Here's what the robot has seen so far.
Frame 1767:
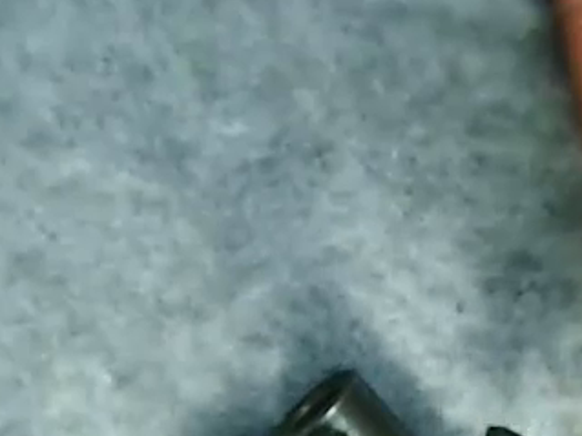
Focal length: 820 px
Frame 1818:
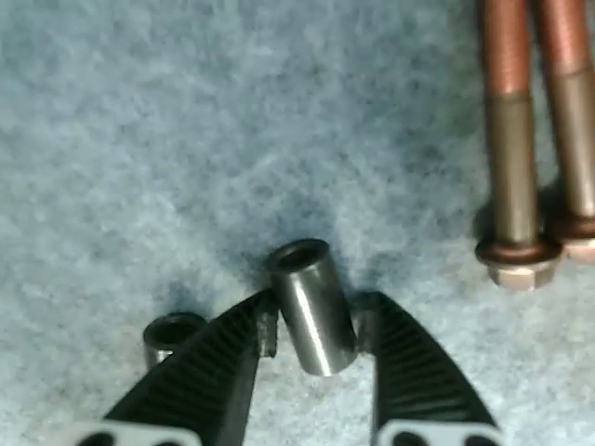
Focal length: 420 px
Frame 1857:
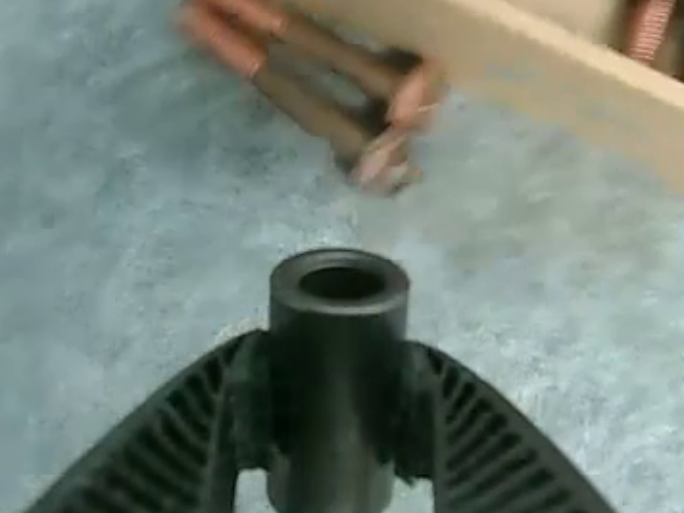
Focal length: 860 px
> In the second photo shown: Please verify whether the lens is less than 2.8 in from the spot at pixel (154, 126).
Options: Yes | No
No
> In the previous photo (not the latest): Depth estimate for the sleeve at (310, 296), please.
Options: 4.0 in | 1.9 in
4.0 in
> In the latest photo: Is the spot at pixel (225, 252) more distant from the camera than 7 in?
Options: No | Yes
Yes
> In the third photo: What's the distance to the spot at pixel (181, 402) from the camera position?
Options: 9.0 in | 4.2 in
4.2 in
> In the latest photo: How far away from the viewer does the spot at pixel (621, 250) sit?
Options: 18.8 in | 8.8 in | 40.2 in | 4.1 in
8.8 in
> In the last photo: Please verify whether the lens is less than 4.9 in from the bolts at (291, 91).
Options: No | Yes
No
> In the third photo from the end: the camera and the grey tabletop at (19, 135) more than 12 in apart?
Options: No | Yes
No
